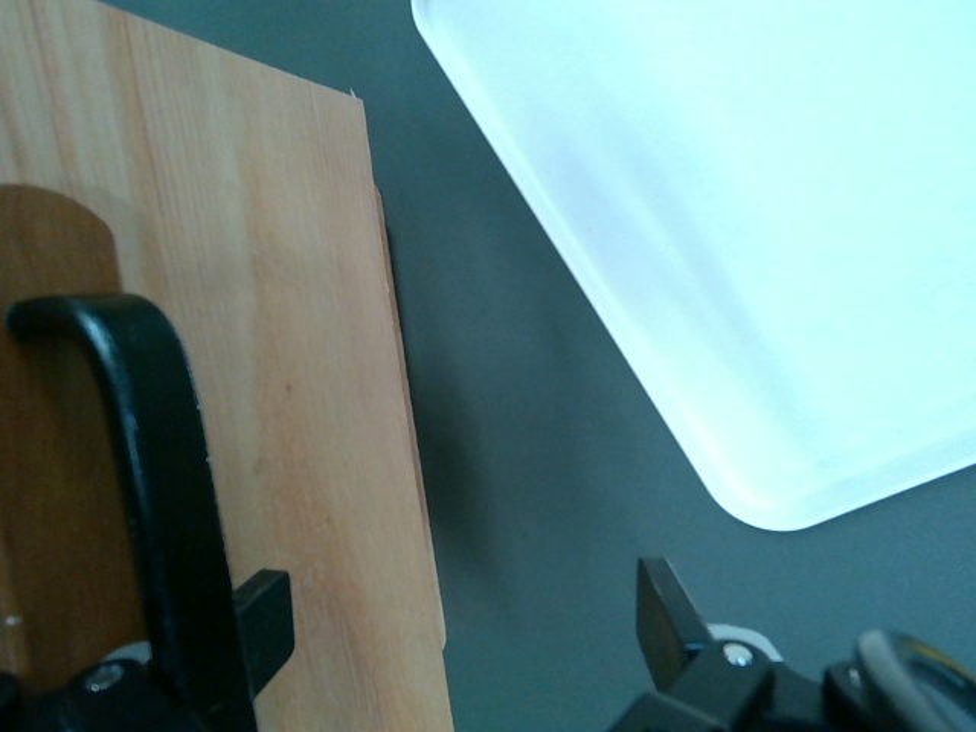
[request] Say how far the tool tip is from the handle at (145,459).
[reply] roughly 8.6 cm
